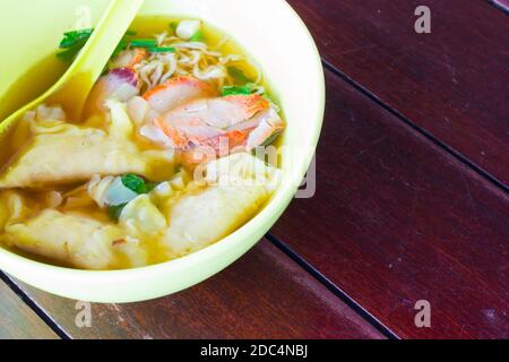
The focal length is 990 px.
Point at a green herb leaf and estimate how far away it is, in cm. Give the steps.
Position in the image: (75, 37)
Endpoints: (59, 45), (93, 31)
Size in the image = sqrt((93 - 59)^2 + (45 - 31)^2) = 37 px
Physical size: about 1.7 cm
Distance = focal length * physical size / size in the image = 990 * 1.7 / 37 = 45.5 cm
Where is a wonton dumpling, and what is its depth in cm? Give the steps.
Position in the image: (220, 204)
Endpoints: (167, 248), (265, 165)
Size in the image = sqrt((265 - 167)^2 + (248 - 165)^2) = 128 px
Physical size: about 5.2 cm
Distance = focal length * physical size / size in the image = 990 * 5.2 / 128 = 40.2 cm
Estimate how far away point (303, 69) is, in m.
0.408
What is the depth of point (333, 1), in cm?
50.9
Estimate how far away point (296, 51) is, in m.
0.414
